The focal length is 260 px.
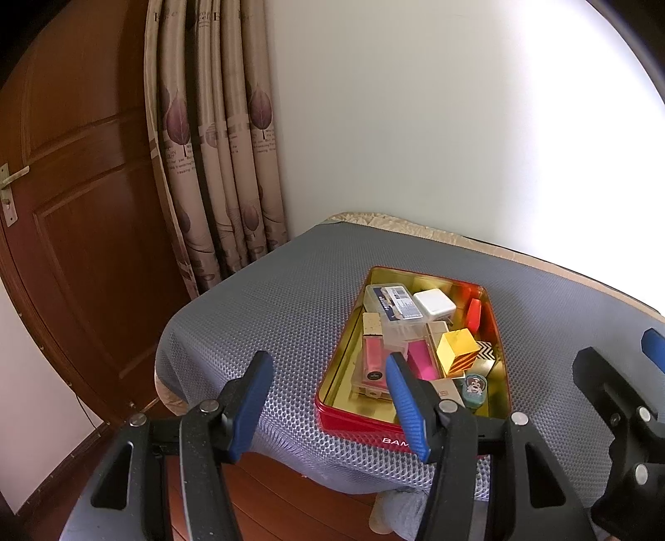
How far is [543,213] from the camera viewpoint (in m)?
0.471

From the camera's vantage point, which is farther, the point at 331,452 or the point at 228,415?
the point at 331,452

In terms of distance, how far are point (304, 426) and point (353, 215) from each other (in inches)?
23.78

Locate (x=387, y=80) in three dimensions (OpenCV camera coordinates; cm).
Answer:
(14.5, -52.3, 48.8)

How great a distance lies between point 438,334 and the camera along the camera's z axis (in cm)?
28.1

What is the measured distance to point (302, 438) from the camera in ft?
0.747

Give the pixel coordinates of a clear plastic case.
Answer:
(395, 306)

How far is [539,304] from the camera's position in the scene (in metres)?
0.353

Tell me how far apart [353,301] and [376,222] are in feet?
1.205

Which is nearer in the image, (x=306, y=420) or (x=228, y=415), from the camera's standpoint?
(x=228, y=415)

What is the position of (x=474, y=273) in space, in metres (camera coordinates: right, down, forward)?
(0.286, -0.023, 0.451)

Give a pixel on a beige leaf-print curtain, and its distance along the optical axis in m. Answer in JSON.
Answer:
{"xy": [221, 167], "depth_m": 0.643}

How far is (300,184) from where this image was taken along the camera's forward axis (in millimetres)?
818

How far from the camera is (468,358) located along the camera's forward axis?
228 millimetres

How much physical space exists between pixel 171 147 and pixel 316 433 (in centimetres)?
65.1

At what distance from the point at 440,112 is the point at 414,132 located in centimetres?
9.5

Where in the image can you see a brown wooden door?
(82,208)

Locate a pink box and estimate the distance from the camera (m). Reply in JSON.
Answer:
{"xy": [371, 358], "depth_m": 0.244}

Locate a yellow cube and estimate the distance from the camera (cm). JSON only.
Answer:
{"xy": [457, 348], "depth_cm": 22.8}

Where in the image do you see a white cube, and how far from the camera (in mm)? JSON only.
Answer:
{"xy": [433, 304], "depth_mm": 323}

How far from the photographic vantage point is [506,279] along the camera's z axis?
0.427 m

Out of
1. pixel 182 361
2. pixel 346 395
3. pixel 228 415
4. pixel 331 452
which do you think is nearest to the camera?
pixel 228 415

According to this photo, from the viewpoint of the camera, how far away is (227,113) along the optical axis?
0.490 meters
